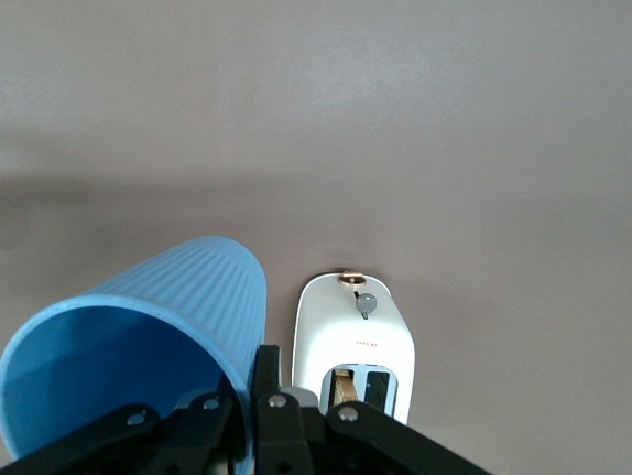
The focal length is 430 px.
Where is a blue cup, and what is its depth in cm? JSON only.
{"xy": [153, 337], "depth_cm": 20.8}
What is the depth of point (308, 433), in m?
0.11
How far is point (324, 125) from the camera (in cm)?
58.7
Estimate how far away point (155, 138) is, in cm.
59.7
